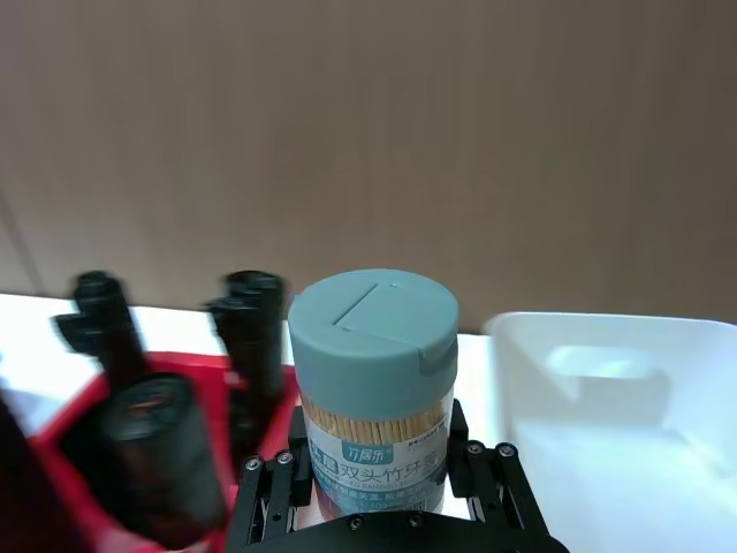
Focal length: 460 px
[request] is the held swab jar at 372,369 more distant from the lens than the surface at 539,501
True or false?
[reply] false
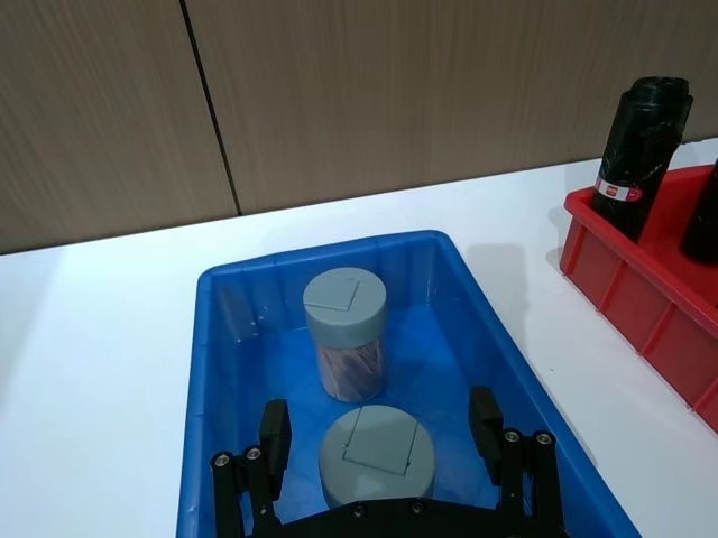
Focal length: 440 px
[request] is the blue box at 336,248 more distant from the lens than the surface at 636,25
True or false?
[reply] false
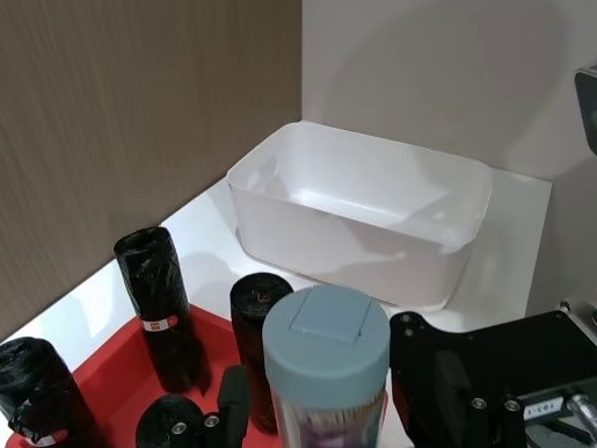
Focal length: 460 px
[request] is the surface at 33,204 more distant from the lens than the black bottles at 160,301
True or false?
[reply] true
